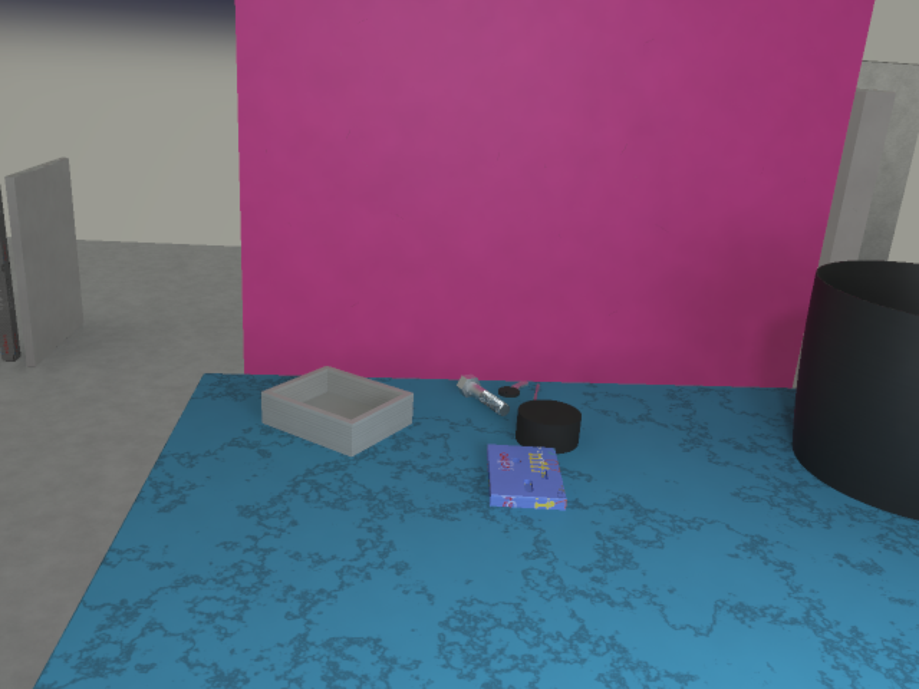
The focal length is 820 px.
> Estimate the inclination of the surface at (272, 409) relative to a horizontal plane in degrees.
90 degrees
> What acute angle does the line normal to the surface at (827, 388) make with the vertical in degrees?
86 degrees
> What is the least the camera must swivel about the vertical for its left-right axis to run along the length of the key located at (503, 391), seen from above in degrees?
65 degrees
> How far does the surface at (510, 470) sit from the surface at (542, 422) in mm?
62 millimeters
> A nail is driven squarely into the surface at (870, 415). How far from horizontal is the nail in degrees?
4 degrees
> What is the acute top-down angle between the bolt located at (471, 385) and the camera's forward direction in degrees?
32 degrees
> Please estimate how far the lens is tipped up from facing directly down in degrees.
71 degrees
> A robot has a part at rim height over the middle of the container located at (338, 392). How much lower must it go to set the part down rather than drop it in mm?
23 millimeters
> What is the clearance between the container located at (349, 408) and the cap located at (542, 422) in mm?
90 millimeters
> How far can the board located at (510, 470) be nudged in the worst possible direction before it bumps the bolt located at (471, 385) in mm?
66 millimeters
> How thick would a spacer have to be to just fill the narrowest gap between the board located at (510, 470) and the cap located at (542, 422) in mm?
6 millimeters
